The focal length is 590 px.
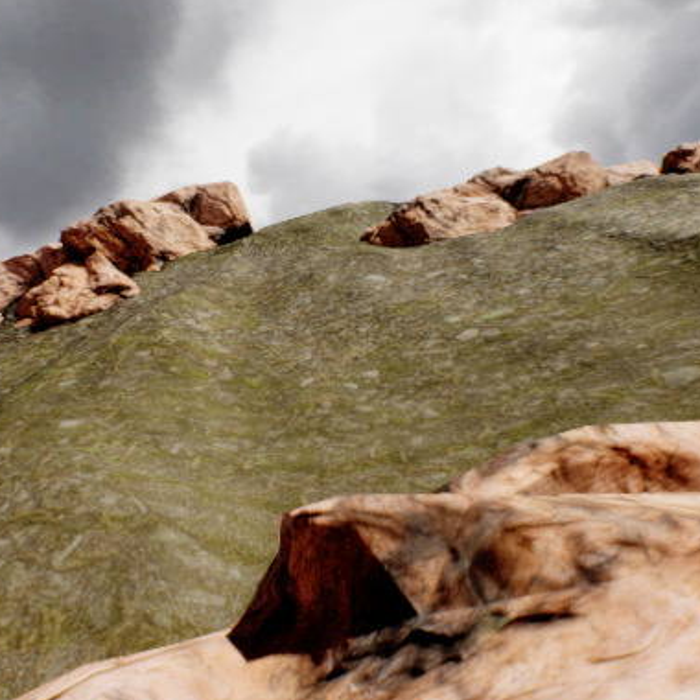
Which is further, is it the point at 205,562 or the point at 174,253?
the point at 174,253

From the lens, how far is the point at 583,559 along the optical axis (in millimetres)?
8902

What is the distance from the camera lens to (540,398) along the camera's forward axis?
73.3 ft

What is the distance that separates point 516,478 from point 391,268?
40.0m

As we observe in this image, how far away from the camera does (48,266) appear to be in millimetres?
74466

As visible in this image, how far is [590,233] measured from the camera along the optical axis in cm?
4135

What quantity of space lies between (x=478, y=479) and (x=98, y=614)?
366 inches

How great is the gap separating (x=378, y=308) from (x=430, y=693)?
111 feet

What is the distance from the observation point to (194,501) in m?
18.4

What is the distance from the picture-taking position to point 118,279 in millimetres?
68540

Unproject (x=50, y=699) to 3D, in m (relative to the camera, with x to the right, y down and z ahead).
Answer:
(-5.00, 5.76, 9.96)

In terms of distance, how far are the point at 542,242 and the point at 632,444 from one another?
32984mm

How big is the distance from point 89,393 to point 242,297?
83.7ft

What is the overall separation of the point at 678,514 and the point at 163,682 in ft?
28.3

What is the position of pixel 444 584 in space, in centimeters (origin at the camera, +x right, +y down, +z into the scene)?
(154, 386, 1012)

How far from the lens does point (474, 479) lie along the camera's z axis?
46.0ft

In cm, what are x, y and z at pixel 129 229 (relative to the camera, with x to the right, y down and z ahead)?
(-2894, -1594, 7511)

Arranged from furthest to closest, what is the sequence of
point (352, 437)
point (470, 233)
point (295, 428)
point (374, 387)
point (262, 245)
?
point (262, 245), point (470, 233), point (374, 387), point (295, 428), point (352, 437)

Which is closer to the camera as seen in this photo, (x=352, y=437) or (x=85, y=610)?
(x=85, y=610)

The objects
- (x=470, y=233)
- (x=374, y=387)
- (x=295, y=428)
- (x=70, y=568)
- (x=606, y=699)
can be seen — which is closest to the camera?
(x=606, y=699)

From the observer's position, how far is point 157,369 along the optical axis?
33092 millimetres

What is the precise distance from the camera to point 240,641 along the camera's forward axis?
39.9 ft

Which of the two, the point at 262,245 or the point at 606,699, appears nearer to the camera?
the point at 606,699
